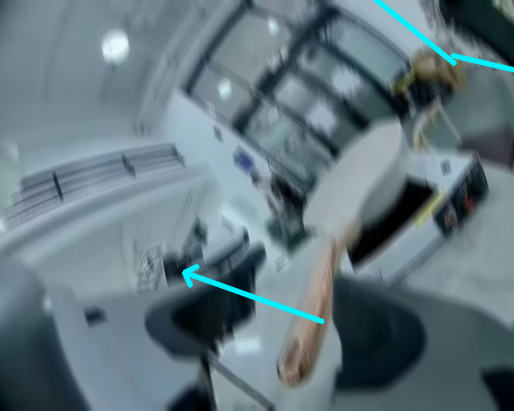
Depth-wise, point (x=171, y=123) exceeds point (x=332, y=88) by 3 feet.
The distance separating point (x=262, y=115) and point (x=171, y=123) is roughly 7 feet.
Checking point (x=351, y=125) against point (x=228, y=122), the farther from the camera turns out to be point (x=228, y=122).
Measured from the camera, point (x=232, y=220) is 10 feet away.
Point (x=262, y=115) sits 8 feet from the camera.
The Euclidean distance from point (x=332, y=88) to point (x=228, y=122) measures 7 feet.
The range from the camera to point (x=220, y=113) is 9 feet.
